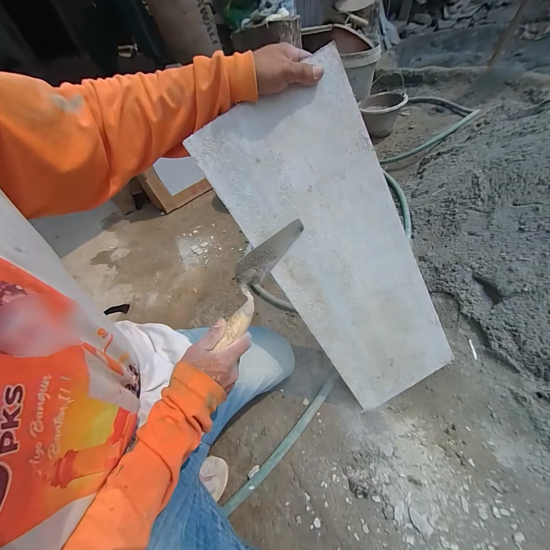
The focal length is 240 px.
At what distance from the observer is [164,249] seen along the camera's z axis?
42.41 inches

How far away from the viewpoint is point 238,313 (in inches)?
14.03

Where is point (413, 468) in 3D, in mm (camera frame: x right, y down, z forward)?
(299, 417, 513)

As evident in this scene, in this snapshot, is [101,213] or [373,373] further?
[101,213]

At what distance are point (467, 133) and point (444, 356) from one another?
97.7cm

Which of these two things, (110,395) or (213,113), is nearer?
(110,395)

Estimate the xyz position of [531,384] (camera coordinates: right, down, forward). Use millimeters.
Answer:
(591, 252, 547)

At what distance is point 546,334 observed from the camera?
0.544 metres

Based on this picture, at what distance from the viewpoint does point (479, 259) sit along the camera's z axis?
682 millimetres

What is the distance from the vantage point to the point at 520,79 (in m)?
1.456

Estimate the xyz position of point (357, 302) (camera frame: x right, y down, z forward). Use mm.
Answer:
(168, 57, 487)

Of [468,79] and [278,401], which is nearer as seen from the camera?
[278,401]

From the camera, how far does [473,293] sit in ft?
2.216

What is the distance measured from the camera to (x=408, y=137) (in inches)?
55.07

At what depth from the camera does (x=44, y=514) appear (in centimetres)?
17.8

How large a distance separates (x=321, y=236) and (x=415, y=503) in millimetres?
572

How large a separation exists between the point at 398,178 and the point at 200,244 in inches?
38.22

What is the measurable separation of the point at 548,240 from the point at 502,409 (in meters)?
0.431

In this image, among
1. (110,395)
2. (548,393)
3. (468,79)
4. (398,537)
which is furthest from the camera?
(468,79)

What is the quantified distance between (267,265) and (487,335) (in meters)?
0.621

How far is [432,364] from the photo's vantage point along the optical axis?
576 mm

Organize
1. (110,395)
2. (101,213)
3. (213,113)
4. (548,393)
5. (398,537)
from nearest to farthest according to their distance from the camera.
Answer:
1. (110,395)
2. (213,113)
3. (398,537)
4. (548,393)
5. (101,213)

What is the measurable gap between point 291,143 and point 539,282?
2.255 feet
